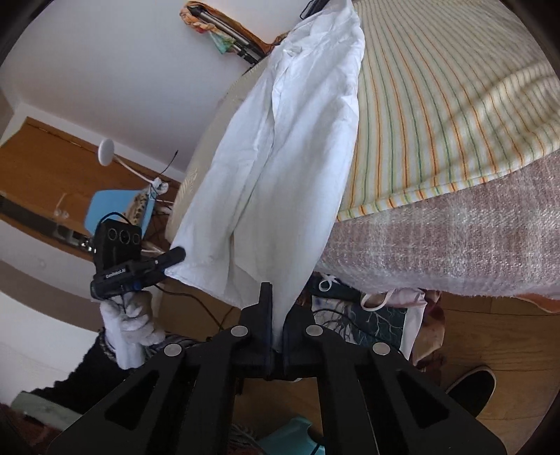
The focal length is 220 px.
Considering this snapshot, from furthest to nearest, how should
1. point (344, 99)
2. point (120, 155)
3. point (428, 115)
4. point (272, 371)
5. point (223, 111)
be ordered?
1. point (120, 155)
2. point (223, 111)
3. point (344, 99)
4. point (428, 115)
5. point (272, 371)

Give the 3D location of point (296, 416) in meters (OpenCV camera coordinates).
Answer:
(0.058, 0.544, 0.458)

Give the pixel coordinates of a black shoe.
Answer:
(473,389)

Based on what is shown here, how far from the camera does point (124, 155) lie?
1.328m

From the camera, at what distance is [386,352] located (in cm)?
6.1

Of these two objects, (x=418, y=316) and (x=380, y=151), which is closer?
(x=380, y=151)

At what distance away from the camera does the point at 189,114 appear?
2.924ft

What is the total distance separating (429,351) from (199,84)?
1.123 metres

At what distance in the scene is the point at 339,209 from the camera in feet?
0.449

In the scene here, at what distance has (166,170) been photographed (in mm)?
1581

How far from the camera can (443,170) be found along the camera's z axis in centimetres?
8.6

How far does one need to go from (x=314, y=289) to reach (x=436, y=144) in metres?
0.474

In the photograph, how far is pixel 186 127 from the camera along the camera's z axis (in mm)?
1008

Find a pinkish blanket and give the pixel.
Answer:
(438, 238)

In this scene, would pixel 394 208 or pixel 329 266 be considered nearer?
pixel 394 208

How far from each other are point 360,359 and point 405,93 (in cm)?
16.7

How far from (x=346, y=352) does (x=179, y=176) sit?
6.224 feet

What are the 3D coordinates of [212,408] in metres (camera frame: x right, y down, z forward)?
(-0.017, 0.047, 0.041)

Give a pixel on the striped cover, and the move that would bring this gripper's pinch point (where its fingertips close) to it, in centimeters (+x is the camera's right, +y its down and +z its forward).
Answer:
(438, 105), offset (10.3, -11.9, -3.8)

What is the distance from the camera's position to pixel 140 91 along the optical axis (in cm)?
71.0
